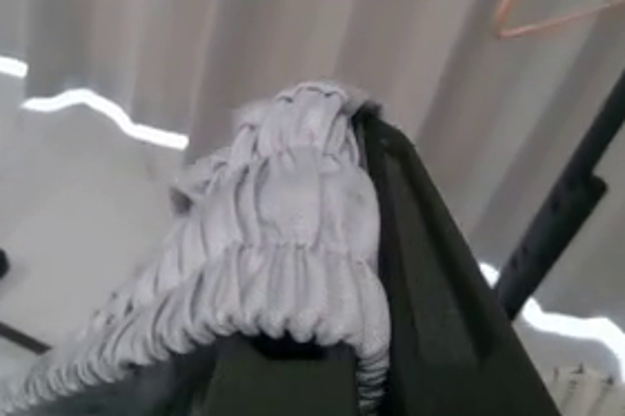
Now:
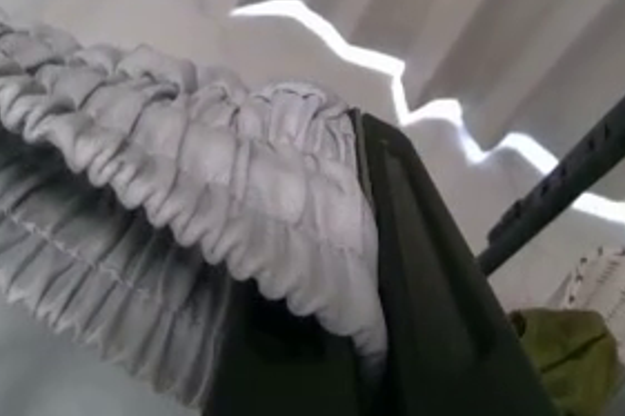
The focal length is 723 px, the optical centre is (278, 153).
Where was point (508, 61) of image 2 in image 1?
[451, 192]
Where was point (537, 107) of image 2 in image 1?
[487, 234]
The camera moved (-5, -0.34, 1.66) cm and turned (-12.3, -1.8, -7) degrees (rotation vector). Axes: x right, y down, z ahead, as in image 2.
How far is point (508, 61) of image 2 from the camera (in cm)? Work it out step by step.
Match in image 1: (451, 192)
Lens distortion: small
Without the rotation = (451, 192) rotated by (12.3, 1.8, 7) degrees = (480, 59)
Shift in x = 480 - 508 = -28 px
Pixels from centre = 480 - 278 = 202 px
Depth = (focal length · move right - pixels from centre · move ahead) / shift = (723 · (-5) - 202 · 1.66) / (-28) = (-3615 - 335.32) / (-28) = -3950.32 / (-28) = 141.1 cm
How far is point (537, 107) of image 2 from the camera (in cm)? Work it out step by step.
Match in image 1: (487, 234)
Lens distortion: small
Without the rotation = (487, 234) rotated by (12.3, 1.8, 7) degrees = (509, 105)
Shift in x = 509 - 537 = -28 px
Pixels from centre = 509 - 278 = 231 px
Depth = (focal length · move right - pixels from centre · move ahead) / shift = (723 · (-5) - 231 · 1.66) / (-28) = (-3615 - 383.46) / (-28) = -3998.46 / (-28) = 142.8 cm
